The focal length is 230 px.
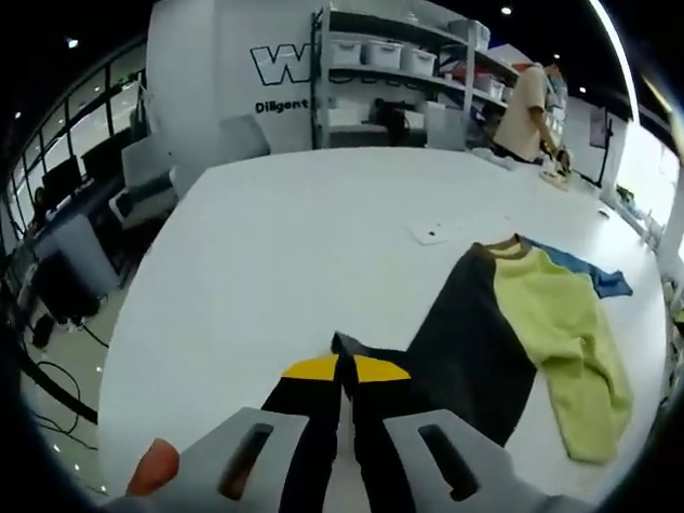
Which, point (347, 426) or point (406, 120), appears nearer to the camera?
point (347, 426)

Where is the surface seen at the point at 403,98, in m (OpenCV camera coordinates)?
(0.706, -1.839, 2.147)

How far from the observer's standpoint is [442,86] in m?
2.077

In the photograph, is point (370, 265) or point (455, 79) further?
point (455, 79)

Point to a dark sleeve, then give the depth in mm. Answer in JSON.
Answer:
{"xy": [472, 337], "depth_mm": 187}

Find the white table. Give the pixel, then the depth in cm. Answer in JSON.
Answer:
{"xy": [278, 256], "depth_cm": 29.6}

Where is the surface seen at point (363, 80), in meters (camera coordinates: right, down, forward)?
(0.218, -1.881, 1.918)

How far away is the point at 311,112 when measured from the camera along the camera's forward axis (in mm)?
2017

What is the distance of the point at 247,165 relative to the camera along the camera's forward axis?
653 mm

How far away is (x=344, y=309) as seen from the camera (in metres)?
0.230

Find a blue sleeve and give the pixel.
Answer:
(611, 285)

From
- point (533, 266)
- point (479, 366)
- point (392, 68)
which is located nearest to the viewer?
point (479, 366)

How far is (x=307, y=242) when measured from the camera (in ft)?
1.048

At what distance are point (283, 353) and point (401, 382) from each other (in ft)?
0.458

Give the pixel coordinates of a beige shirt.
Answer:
(526,105)

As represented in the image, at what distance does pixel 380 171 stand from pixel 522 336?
515mm

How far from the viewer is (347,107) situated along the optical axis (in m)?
1.738

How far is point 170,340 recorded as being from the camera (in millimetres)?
185

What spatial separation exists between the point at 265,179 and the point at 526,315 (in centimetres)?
58.8

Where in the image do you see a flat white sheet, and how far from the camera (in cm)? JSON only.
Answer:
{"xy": [434, 229], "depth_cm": 34.9}

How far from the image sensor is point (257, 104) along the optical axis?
70.56 inches

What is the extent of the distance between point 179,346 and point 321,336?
6.02 inches
